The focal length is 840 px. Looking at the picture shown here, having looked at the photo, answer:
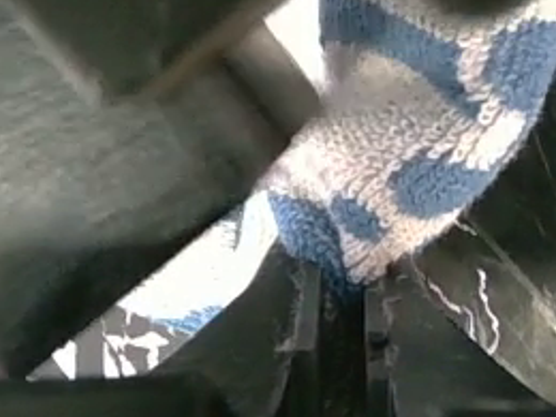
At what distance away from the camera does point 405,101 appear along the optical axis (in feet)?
0.349

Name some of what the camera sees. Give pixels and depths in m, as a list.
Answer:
- patterned cloth (413, 127): 0.107 m

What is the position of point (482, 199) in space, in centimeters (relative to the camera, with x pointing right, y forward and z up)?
(3.8, 15.3, 0.2)

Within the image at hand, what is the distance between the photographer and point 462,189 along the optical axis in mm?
111

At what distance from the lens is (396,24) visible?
105mm

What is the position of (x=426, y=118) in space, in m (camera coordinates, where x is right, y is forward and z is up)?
(0.019, 0.106, 0.012)

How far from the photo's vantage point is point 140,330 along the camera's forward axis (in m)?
0.191

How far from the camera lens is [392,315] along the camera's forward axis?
100mm

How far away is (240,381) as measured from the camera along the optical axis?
3.29 inches

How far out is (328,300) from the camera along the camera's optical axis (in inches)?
4.54

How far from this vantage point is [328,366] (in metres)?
0.114
